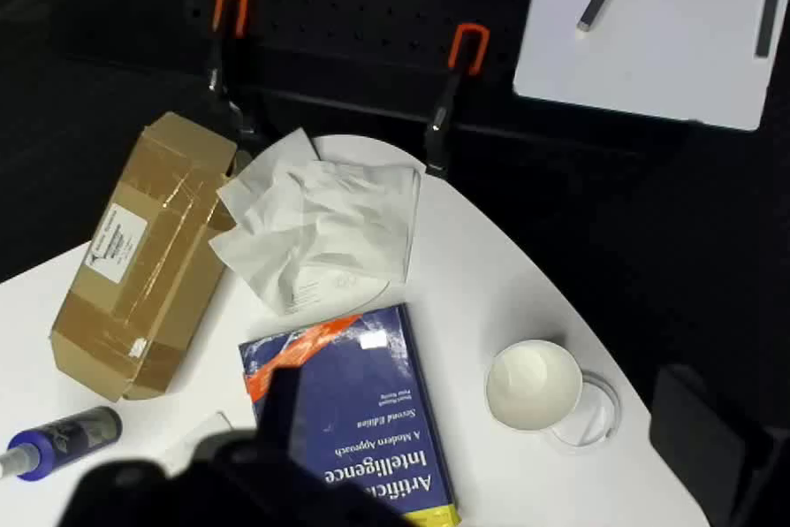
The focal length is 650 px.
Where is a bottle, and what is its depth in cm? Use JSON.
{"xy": [52, 444], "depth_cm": 65.1}
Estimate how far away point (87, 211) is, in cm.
156.2
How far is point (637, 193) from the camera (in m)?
1.353
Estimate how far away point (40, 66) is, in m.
1.590
